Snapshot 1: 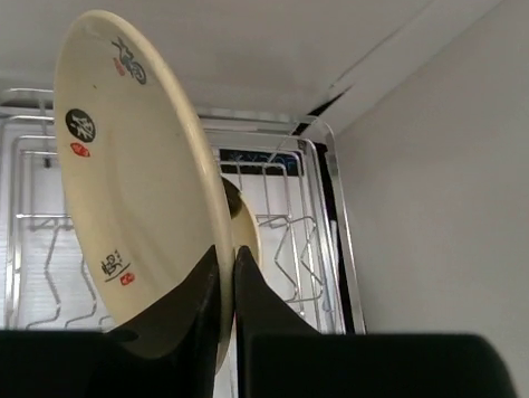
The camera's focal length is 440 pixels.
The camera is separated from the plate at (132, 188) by 20 cm.
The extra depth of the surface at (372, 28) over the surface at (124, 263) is 17 cm.
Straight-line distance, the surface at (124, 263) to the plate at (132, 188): 4 cm.
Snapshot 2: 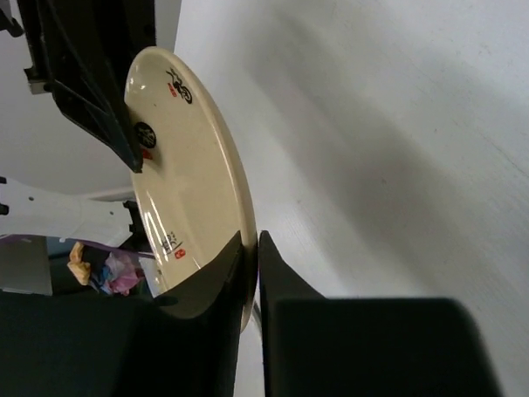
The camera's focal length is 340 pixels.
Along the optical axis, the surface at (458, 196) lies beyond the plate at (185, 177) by 4 cm.
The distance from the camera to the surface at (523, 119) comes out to 20 cm.
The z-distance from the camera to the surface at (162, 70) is 16 cm.
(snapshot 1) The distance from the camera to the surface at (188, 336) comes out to 7 cm.
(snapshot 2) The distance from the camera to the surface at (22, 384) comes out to 3 cm.
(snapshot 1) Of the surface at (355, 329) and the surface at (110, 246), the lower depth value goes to the surface at (110, 246).
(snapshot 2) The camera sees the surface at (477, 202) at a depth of 23 cm.
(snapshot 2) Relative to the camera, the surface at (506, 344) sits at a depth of 22 cm.
